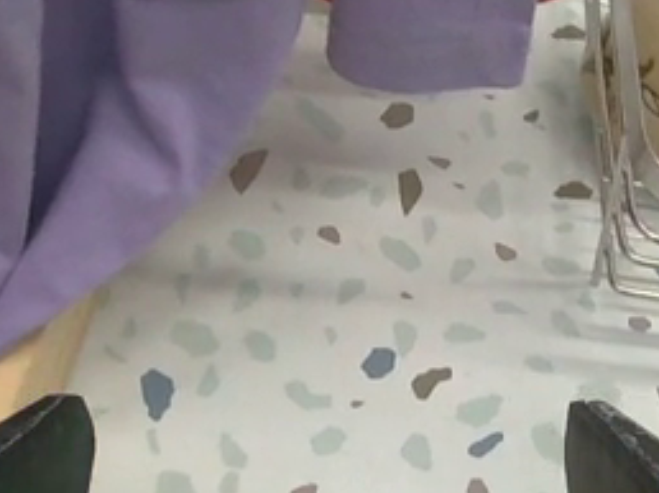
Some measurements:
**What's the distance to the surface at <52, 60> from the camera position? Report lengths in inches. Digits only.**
12.3

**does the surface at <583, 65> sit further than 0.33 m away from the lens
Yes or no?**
Yes.

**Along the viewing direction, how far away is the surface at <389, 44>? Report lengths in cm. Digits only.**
31.4

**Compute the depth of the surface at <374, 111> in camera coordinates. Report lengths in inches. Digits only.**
19.0

